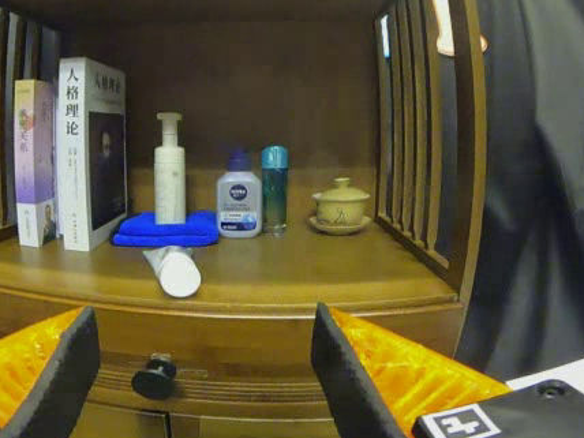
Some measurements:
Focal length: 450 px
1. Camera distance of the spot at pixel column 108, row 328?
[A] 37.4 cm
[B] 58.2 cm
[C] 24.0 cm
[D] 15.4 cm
A
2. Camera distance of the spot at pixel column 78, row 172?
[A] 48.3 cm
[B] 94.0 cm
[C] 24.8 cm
A
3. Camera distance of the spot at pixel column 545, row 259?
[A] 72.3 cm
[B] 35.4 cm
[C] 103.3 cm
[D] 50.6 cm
C
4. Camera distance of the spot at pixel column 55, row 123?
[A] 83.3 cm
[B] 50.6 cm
B
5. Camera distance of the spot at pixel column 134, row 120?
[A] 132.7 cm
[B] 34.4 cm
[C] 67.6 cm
C
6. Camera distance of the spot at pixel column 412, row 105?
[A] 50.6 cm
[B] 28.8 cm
A
